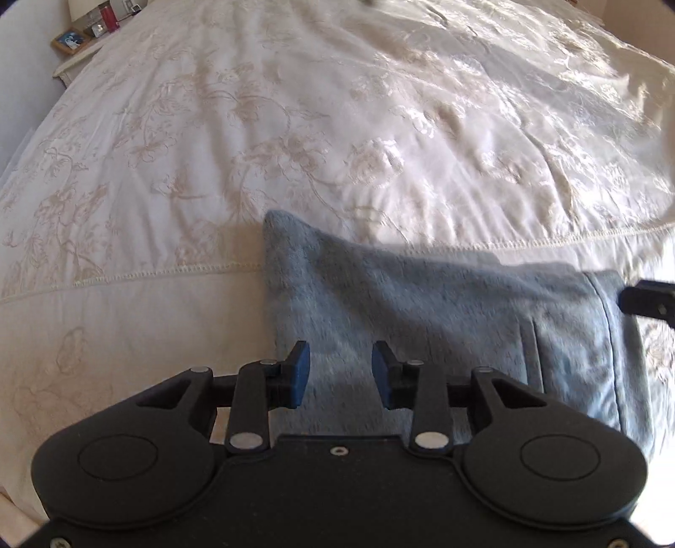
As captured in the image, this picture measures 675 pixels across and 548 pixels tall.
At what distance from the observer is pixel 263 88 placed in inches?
12.64

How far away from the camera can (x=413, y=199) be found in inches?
10.05

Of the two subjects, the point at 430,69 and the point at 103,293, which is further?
the point at 430,69

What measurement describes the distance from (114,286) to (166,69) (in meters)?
0.39

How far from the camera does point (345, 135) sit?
0.931 ft

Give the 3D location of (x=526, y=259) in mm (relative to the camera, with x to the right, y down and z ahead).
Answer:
(151, -18, 232)

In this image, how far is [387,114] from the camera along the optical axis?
295 millimetres

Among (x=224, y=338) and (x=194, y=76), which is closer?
(x=224, y=338)

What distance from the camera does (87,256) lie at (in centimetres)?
23.5

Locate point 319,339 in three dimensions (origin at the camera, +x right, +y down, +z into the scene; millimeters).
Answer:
(-16, 35, 190)

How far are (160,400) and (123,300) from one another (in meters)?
0.21

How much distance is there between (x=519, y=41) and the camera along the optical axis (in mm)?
387

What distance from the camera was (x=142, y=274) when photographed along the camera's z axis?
235 millimetres

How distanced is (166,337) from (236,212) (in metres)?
0.12

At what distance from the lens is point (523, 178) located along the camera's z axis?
26.5 cm

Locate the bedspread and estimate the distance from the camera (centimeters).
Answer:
[295,126], 29.0 centimeters

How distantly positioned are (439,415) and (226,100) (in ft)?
1.28
